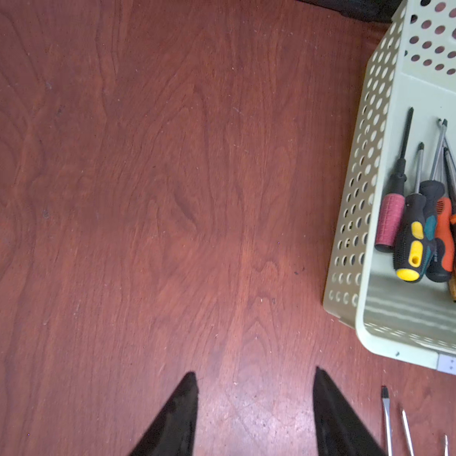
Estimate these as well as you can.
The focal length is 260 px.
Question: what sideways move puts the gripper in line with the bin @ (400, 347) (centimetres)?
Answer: right 9.8 centimetres

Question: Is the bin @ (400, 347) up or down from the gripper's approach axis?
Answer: down

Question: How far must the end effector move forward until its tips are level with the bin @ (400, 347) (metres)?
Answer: 0.061 metres

